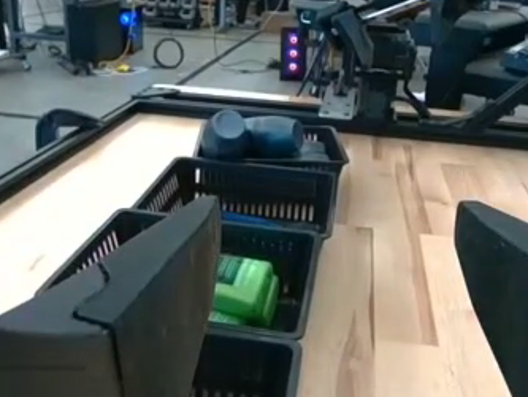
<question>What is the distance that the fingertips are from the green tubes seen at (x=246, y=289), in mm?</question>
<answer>185 mm.</answer>
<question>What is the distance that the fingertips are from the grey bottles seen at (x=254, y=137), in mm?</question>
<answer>374 mm.</answer>
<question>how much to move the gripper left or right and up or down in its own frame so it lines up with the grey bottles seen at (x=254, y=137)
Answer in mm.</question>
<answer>47 mm left; 115 mm down.</answer>
